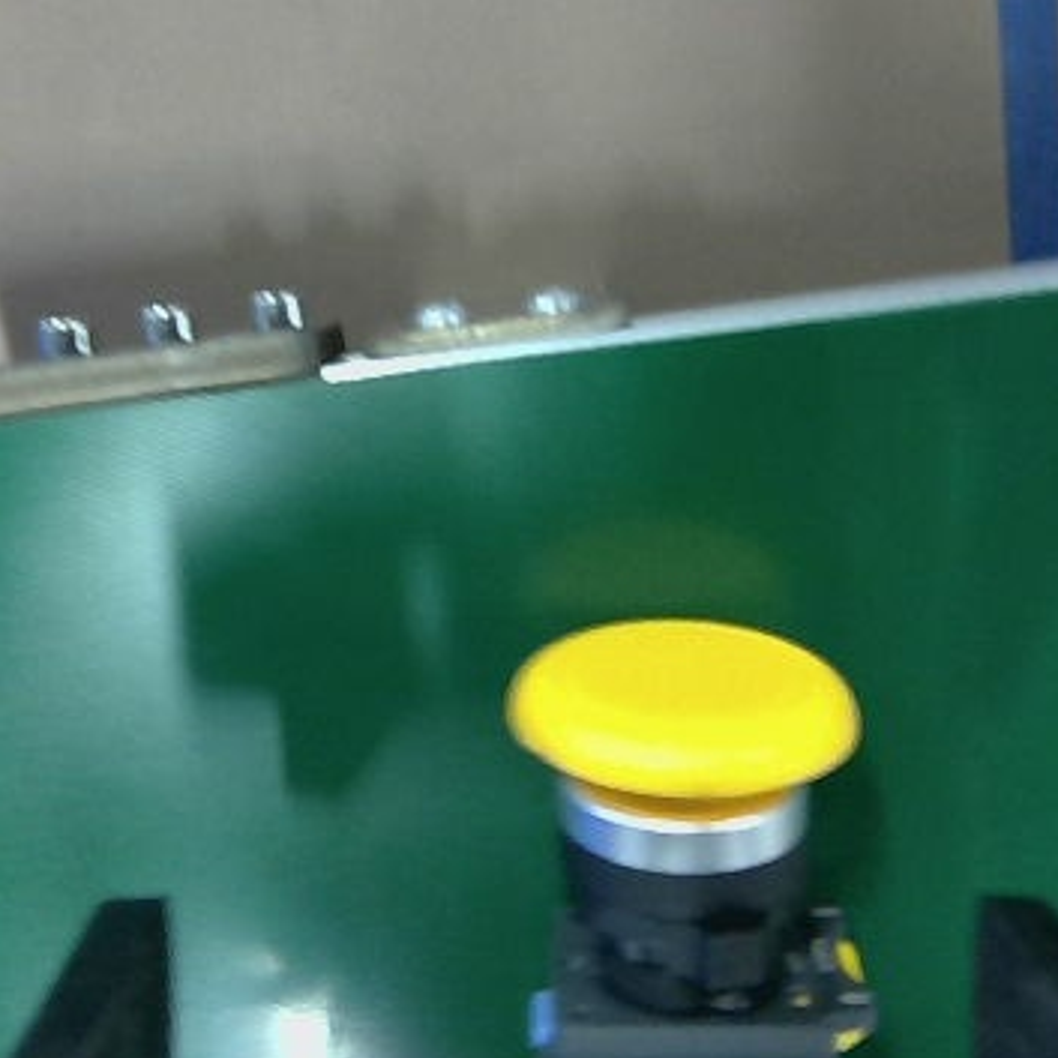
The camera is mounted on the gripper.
Want the yellow button seen at [693, 714] farther from the image centre? Push it from which side, right or left?
left
Suppose a half-photo thumbnail must exclude the yellow button seen at [693, 714]. Which half, right or left, should it show?
left
